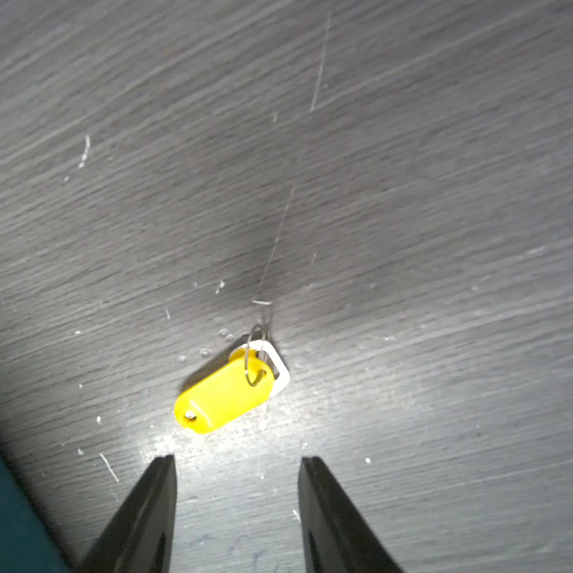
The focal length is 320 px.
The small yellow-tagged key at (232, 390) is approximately 0.8 in in width.
